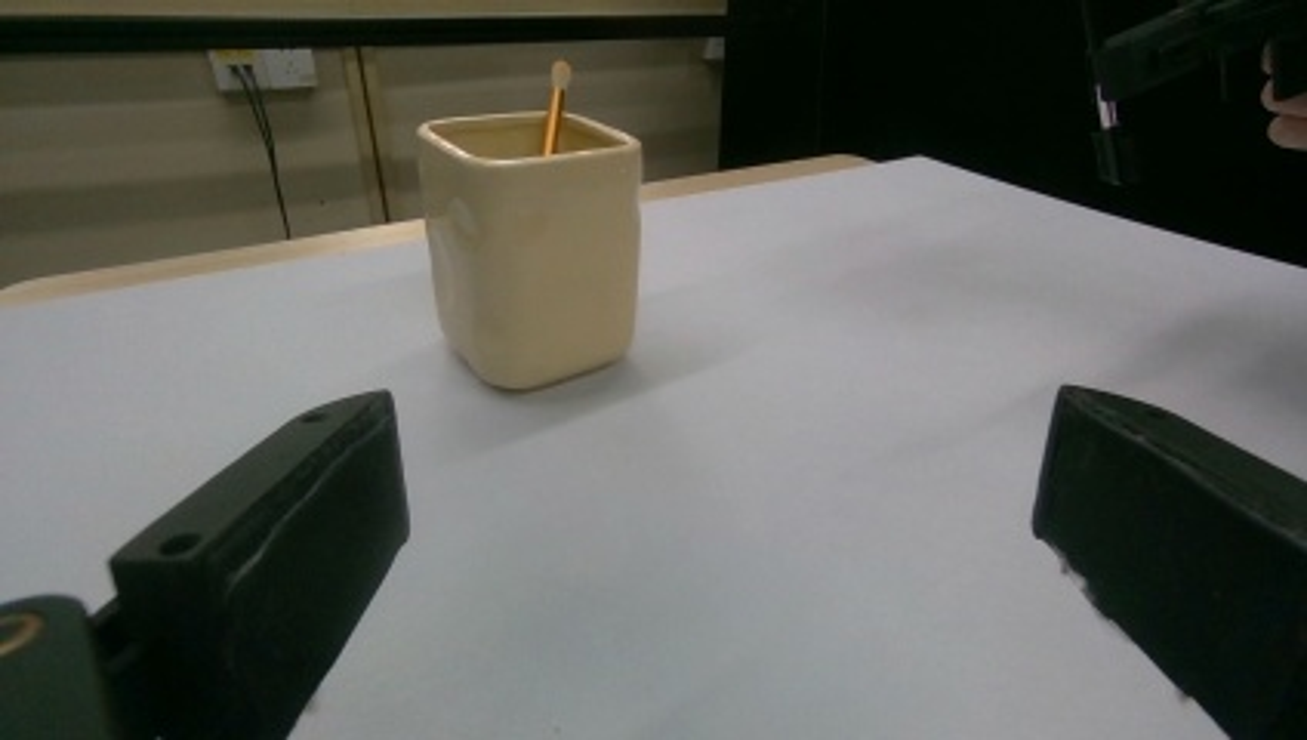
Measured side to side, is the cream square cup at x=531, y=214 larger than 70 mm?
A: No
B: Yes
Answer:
B: Yes
